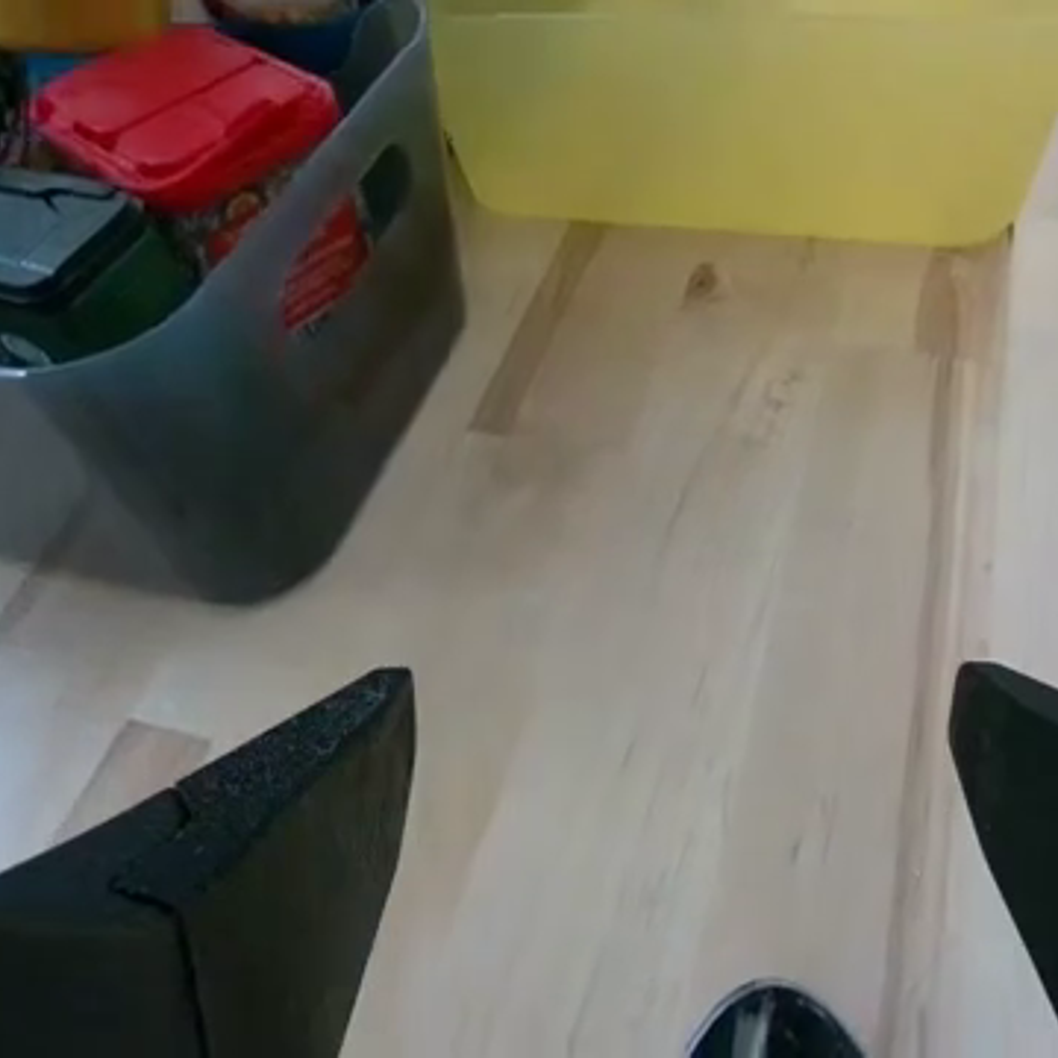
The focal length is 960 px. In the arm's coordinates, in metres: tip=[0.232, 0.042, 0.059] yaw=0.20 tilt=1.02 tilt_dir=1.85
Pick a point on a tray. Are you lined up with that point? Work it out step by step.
Tray: at (768, 121)
Going straight down, the gripper lands at: (710, 907)
Error right in the image ≈ 0.030 m
Error up in the image ≈ 0.188 m
Image right, in the arm's axes = (cos(yaw), sin(yaw)) = (cos(0.20), sin(0.20)) = (0.980, 0.199)
Image up, in the arm's axes = (-sin(yaw), cos(yaw)) = (-0.199, 0.980)
Move = error right × image right + error up × image up = 0.030 × (0.980, 0.199) + 0.188 × (-0.199, 0.980) = (-0.008, 0.190) m
Goal = tip + move = (0.232, 0.042) + (-0.008, 0.190) = (0.224, 0.232) m
Distance to move = √((-0.008)² + 0.190²) = 0.190 m
Lined up (within 0.02 m)? 0.190 ≥ 0.02, so no
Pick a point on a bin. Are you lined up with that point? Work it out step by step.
Bin: at (154, 442)
Going straight down, the gripper lands at: (710, 907)
Error right in the image ≈ -0.096 m
Error up in the image ≈ 0.070 m
Image right, in the arm's axes = (cos(yaw), sin(yaw)) = (cos(0.20), sin(0.20)) = (0.980, 0.199)
Image up, in the arm's axes = (-sin(yaw), cos(yaw)) = (-0.199, 0.980)
Move = error right × image right + error up × image up = -0.096 × (0.980, 0.199) + 0.070 × (-0.199, 0.980) = (-0.108, 0.049) m
Goal = tip + move = (0.232, 0.042) + (-0.108, 0.049) = (0.124, 0.091) m
Distance to move = √((-0.108)² + 0.049²) = 0.119 m
Lined up (within 0.02 m)? 0.119 ≥ 0.02, so no
